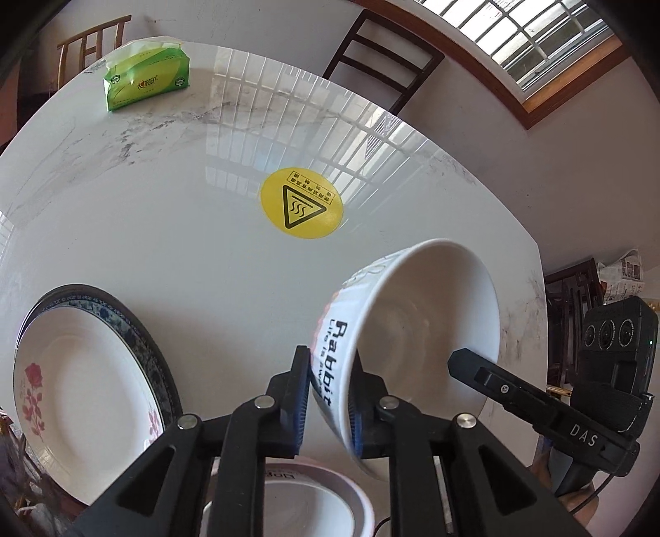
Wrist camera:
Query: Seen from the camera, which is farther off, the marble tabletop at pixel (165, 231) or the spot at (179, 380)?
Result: marble tabletop at pixel (165, 231)
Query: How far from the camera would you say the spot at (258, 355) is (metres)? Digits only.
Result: 0.210
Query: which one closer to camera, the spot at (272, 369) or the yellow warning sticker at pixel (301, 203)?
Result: spot at (272, 369)
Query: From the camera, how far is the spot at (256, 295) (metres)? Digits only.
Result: 0.224
